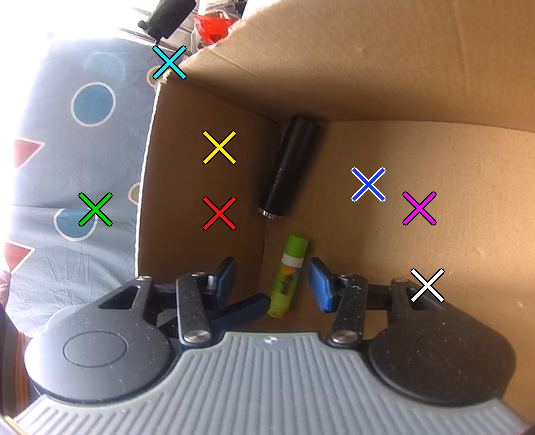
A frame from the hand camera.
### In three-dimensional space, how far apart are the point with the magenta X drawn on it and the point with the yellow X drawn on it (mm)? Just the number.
136

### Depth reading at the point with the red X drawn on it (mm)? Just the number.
174

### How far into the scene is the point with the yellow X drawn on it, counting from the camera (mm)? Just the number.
164

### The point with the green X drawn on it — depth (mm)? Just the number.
953

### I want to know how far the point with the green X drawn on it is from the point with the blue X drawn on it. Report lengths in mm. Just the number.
1184

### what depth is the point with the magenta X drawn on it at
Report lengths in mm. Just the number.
138

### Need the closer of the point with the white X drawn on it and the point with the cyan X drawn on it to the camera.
point with the white X drawn on it

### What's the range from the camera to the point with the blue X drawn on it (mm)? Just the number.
163

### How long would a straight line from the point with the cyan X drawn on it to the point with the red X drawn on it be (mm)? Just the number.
1275

